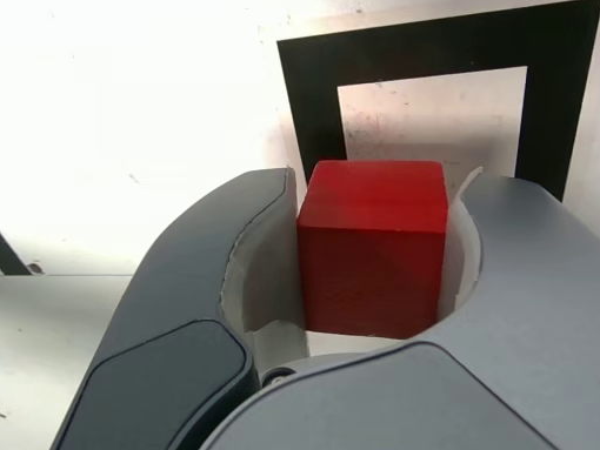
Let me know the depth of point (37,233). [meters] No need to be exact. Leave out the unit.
0.23

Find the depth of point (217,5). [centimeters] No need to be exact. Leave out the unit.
15

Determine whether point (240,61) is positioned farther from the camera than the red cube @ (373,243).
Yes.

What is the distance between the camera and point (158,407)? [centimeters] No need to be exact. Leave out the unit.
6

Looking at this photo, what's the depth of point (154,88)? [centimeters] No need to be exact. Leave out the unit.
17

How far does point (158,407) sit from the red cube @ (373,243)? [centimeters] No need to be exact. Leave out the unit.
6

